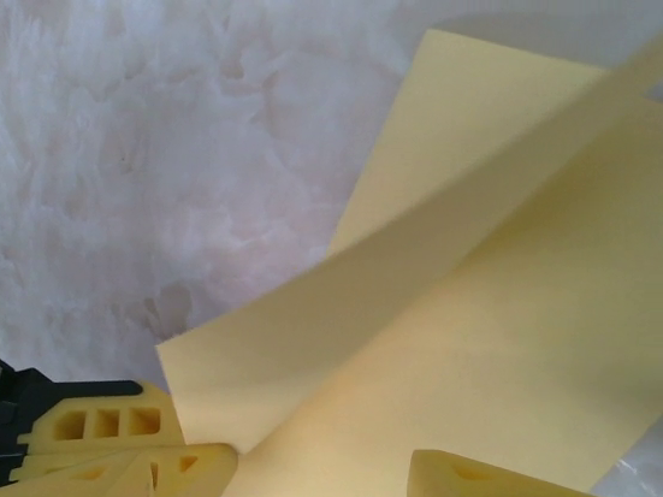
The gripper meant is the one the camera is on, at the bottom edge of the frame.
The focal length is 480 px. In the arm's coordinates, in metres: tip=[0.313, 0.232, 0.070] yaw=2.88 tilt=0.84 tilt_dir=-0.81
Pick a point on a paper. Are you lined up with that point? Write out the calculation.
Paper: pixel (522, 367)
Spot straight below the gripper: (419, 408)
Error right in the image ≈ 0.028 m
Error up in the image ≈ 0.016 m
Image right, in the arm's axes = (cos(yaw), sin(yaw)) = (cos(2.88), sin(2.88)) = (-0.966, 0.259)
Image up, in the arm's axes = (-sin(yaw), cos(yaw)) = (-0.259, -0.966)
Move = error right × image right + error up × image up = 0.028 × (-0.966, 0.259) + 0.016 × (-0.259, -0.966) = (-0.031, -0.008) m
Target = tip + move = (0.313, 0.232) + (-0.031, -0.008) = (0.282, 0.224) m
Distance to move = √((-0.031)² + (-0.008)²) = 0.032 m
Lined up (within 0.02 m)? 0.032 ≥ 0.02, so no
